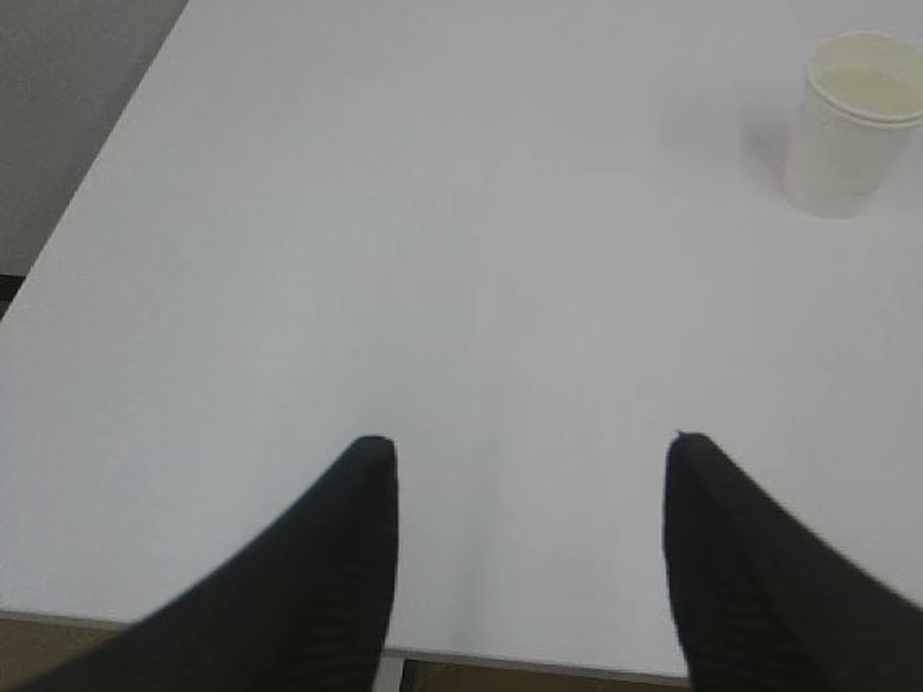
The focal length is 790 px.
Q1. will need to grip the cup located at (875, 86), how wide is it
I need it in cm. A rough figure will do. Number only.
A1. 6

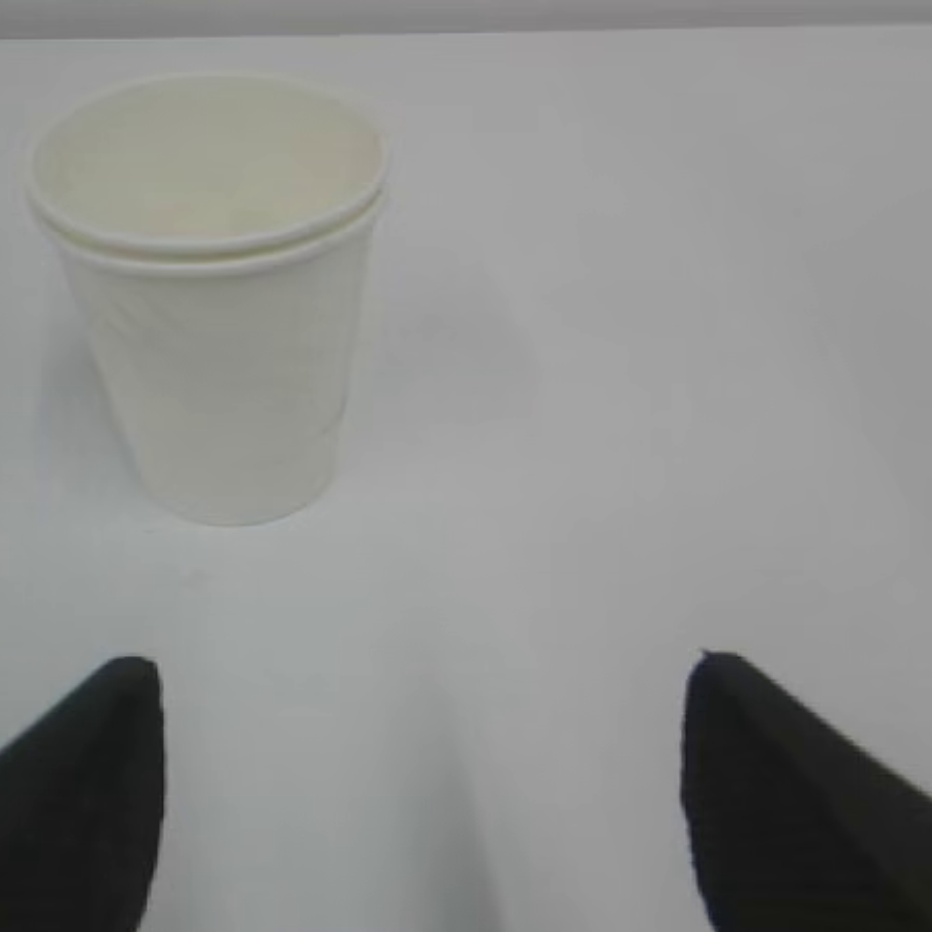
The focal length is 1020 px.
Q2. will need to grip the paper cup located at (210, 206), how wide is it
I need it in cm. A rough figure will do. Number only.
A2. 6

